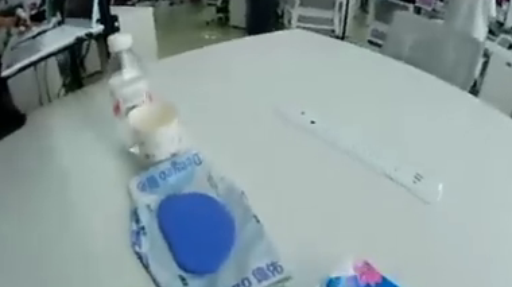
the paper cup at (155, 124), width
(Unit: centimeters) Answer: 5.8cm
